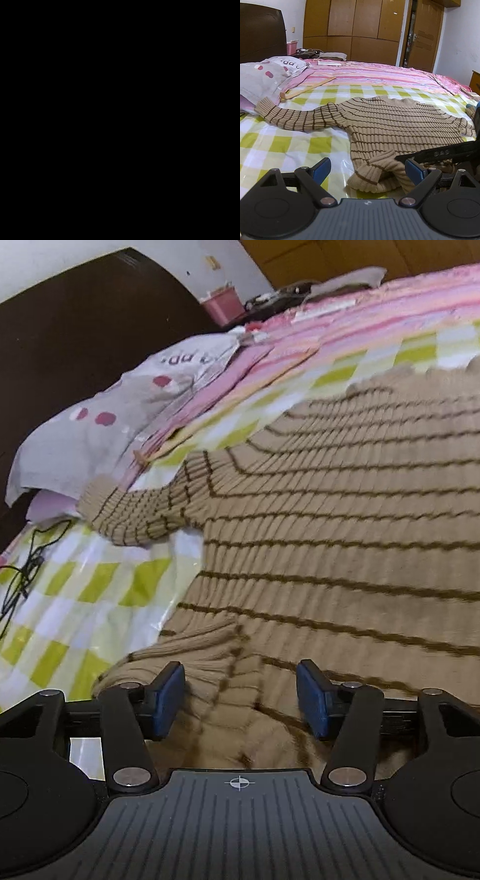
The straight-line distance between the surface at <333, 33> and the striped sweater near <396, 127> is two hundred twenty-one centimetres.
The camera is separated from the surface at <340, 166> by twenty-seven centimetres.
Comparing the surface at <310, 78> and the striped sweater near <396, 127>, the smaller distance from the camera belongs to the striped sweater near <396, 127>.
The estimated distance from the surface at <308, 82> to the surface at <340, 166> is fifty-nine centimetres.
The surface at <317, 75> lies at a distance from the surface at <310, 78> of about seven centimetres.
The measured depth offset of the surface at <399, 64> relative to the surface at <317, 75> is one hundred sixty-five centimetres.
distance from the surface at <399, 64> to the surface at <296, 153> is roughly two hundred sixty-seven centimetres
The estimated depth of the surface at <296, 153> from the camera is twenty-nine centimetres.
